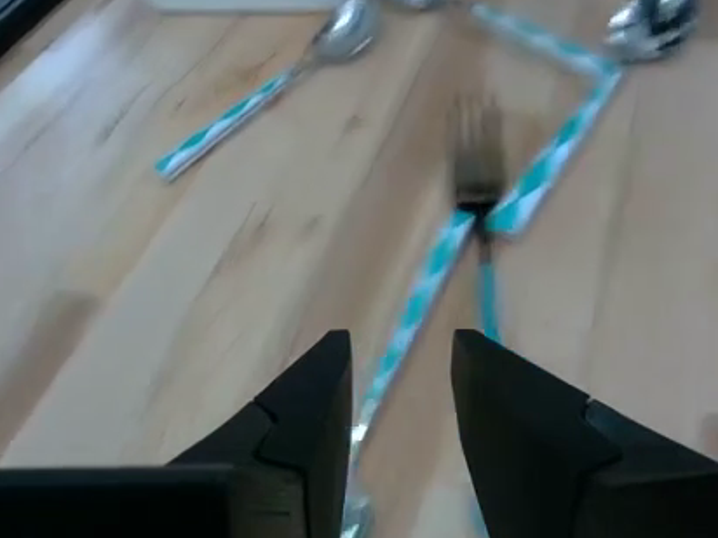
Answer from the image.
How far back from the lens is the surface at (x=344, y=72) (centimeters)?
35.0 cm
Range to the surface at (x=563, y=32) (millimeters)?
341 mm
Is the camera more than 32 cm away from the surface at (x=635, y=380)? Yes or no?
no
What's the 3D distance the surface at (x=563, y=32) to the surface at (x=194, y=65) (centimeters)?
24.0 cm
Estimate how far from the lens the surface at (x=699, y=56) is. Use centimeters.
31.2 cm
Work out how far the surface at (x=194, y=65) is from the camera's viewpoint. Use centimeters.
37.9 cm
